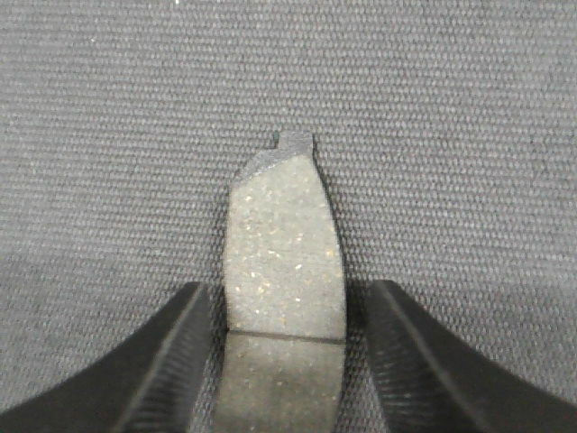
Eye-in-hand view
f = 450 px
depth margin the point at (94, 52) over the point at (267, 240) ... 25 millimetres
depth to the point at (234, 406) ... 115 millimetres
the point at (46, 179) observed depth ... 144 millimetres
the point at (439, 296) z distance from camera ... 133 millimetres
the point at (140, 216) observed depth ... 142 millimetres
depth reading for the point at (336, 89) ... 136 millimetres
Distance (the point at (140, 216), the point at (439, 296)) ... 95 millimetres
